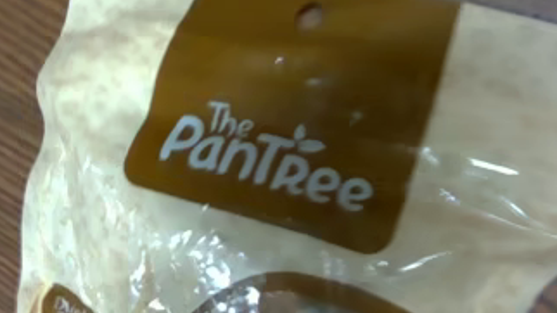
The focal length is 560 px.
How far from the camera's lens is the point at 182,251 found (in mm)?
148

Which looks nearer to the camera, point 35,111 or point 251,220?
point 251,220

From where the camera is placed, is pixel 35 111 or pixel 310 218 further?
pixel 35 111

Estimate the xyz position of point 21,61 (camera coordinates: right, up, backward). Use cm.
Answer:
(-8.3, 3.1, -17.6)

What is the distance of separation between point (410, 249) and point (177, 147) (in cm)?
6.7

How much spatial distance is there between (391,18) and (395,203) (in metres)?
0.05

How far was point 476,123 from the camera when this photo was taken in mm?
146

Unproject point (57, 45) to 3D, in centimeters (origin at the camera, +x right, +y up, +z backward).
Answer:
(-6.9, 3.5, -17.2)

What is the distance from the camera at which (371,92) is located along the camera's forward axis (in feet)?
0.49

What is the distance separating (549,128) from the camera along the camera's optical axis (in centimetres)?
14.3

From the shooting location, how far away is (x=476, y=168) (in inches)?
5.72

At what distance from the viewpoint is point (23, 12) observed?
175mm

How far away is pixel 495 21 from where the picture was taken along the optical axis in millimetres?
145

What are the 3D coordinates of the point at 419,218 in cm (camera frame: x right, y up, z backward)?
(3.5, -1.6, -14.5)

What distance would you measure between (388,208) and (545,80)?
4.9 cm

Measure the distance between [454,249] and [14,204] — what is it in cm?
13.6

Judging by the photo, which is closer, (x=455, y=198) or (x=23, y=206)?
(x=455, y=198)

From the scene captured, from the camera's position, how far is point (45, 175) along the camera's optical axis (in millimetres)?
168

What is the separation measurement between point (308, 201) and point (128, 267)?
5.3 centimetres

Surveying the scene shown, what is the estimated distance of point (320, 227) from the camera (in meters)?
0.15

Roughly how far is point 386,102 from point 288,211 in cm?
3.8
